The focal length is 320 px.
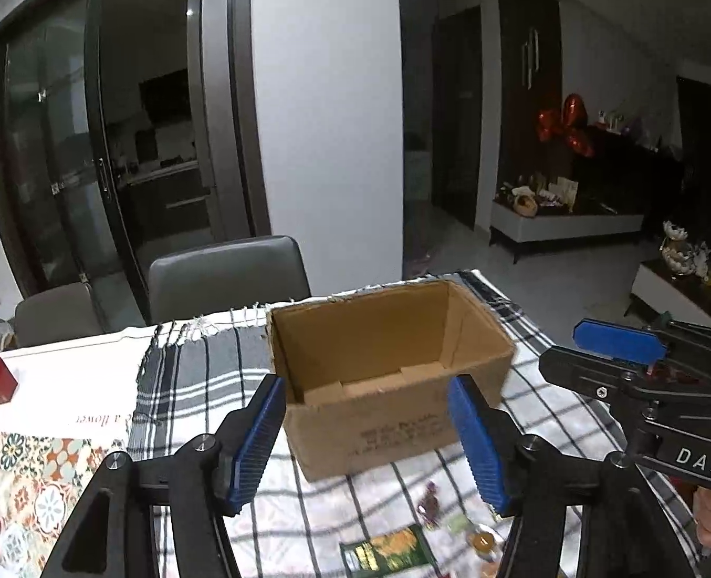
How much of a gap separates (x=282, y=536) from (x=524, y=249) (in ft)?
8.585

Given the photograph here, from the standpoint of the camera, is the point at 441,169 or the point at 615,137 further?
the point at 441,169

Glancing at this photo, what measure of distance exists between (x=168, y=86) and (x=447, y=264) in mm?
3201

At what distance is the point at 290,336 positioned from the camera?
381 millimetres

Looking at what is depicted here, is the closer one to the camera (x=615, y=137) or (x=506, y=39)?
(x=506, y=39)

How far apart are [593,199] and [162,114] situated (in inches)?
171.81

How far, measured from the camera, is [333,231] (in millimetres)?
1420

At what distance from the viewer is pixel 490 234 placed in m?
2.518

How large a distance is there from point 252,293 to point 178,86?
3160 mm

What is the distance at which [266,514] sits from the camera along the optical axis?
0.286 m

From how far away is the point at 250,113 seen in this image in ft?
3.524

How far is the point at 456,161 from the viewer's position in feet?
9.350

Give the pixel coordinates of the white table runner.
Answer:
[82,413]

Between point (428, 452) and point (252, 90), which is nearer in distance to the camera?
point (428, 452)

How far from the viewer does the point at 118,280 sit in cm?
137.6

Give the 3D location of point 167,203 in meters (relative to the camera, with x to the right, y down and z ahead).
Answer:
(-1.937, -0.891, 2.843)

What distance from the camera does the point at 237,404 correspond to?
0.426 metres

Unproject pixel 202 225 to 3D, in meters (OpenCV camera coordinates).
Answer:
(-1.591, -0.661, 3.047)
